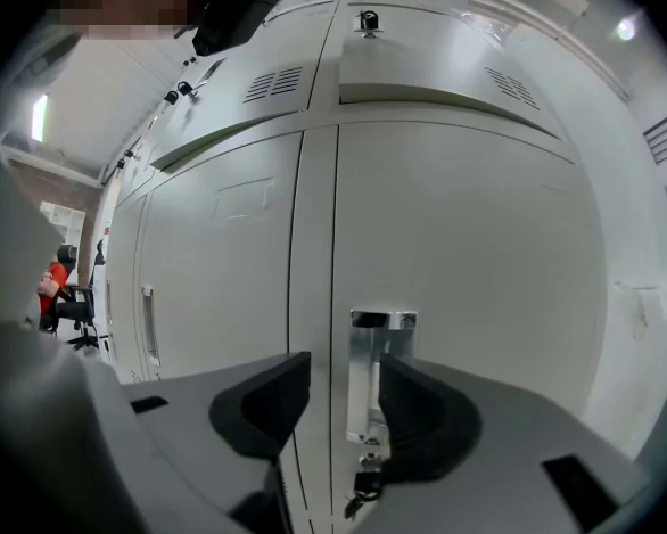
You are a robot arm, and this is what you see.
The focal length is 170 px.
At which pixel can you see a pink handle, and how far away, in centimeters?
No pink handle in view, so I can't say.

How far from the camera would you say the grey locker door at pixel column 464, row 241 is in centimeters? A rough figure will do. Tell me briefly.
Maybe 9 centimetres.

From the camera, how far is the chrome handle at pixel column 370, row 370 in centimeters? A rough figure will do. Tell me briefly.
It's roughly 10 centimetres from the lens.

